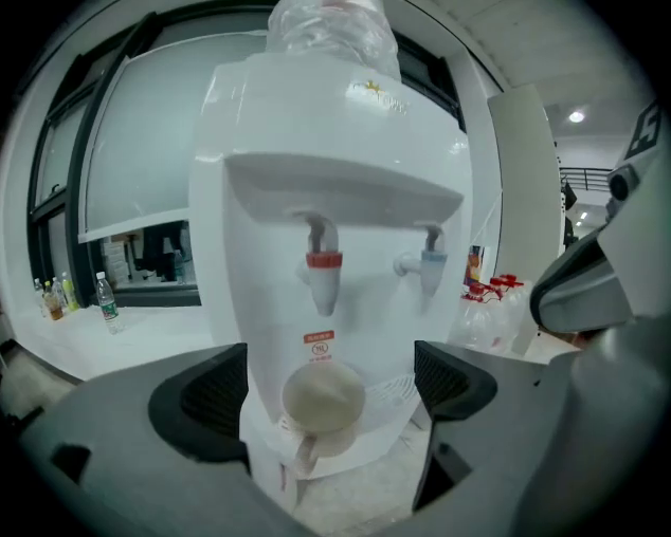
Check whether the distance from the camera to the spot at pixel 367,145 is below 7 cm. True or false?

False

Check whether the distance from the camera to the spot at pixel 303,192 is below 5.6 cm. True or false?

False

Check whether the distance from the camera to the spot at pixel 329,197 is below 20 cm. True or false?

True

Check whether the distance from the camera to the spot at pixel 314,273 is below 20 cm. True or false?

True

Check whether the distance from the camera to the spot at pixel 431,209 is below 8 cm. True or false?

False

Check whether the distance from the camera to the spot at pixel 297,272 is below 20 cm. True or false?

True

